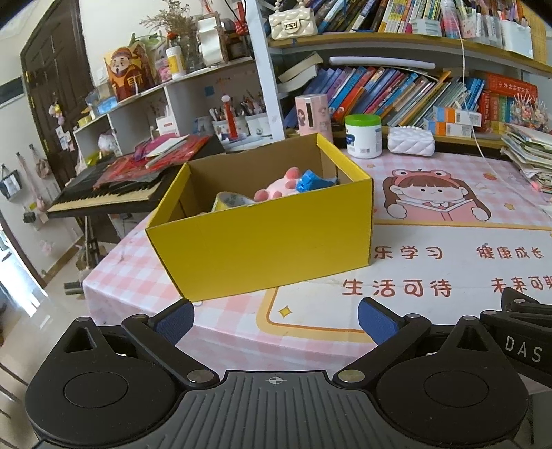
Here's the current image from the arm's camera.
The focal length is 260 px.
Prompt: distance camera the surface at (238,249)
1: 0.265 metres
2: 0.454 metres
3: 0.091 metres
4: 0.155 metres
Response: 1

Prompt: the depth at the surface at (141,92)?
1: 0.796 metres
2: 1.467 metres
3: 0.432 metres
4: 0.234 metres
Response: 1

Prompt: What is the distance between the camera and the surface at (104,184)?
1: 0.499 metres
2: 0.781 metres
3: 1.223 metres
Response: 2

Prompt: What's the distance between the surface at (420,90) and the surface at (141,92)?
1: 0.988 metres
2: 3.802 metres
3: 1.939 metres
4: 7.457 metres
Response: 1

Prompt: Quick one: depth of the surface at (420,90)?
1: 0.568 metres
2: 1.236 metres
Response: 1

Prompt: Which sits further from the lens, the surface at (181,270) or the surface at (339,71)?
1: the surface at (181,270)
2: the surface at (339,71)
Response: 2

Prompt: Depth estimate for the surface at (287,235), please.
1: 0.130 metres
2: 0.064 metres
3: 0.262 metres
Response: 3

